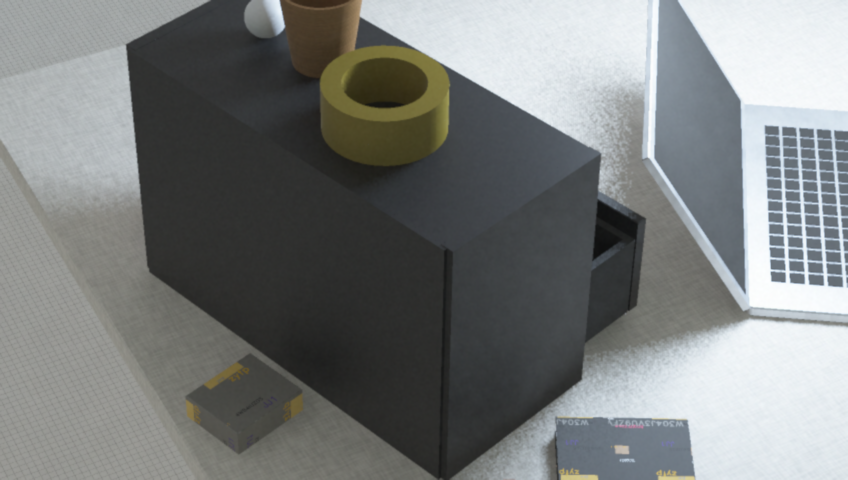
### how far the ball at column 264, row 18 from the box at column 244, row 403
Around 1.2 ft.

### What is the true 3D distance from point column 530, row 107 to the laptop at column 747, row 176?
Around 0.9 ft.

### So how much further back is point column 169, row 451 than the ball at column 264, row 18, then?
Around 2.8 ft.

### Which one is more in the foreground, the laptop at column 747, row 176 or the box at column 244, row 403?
The box.

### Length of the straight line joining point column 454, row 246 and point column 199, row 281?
Around 1.3 ft.

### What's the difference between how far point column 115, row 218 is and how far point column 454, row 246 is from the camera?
Around 1.5 ft.

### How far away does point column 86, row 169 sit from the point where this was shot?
Around 7.3 ft.

